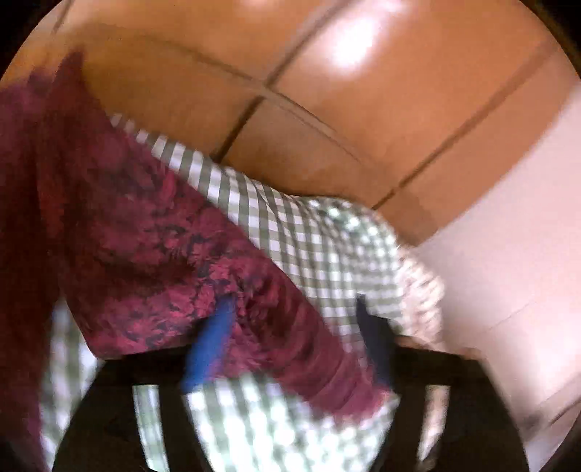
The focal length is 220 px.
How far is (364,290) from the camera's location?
0.449 meters

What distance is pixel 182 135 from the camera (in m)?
0.349

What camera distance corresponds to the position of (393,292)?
500 millimetres

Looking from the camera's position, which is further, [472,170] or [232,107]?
[472,170]

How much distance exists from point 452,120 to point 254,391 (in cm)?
70.3

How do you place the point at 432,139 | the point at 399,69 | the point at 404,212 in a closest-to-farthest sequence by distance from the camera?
the point at 399,69
the point at 432,139
the point at 404,212

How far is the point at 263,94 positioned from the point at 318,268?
33.2cm

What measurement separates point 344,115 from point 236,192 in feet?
0.866

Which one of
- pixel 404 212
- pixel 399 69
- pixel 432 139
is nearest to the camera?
pixel 399 69

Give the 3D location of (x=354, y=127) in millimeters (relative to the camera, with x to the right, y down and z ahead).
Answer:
(136, -249, 410)

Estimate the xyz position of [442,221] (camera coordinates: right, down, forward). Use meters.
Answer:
(0.612, -0.095, 0.743)

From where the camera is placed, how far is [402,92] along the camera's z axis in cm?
34.6

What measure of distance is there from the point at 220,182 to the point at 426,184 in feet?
1.929

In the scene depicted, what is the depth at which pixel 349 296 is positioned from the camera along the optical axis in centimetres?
41.3

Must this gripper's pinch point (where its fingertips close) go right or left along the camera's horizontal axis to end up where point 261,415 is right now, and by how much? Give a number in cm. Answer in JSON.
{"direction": "left", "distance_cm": 3.0}

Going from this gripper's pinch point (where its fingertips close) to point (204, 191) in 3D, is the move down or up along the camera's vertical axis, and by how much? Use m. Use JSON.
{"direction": "up", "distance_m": 0.121}

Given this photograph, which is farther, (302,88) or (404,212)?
(404,212)

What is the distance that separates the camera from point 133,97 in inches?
10.06

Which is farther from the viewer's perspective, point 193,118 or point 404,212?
point 404,212

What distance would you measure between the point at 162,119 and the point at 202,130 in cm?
8.3

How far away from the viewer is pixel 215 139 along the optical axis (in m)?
0.376

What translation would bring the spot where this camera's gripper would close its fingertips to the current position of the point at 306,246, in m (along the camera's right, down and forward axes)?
(0.029, -0.035, 0.281)

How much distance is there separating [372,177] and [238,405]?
0.552m

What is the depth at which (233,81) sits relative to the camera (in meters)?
0.297

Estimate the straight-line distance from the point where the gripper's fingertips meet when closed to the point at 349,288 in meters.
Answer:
0.323

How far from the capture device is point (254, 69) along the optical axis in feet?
0.944

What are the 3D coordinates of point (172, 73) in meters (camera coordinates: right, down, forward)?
(-0.196, -0.289, 0.252)
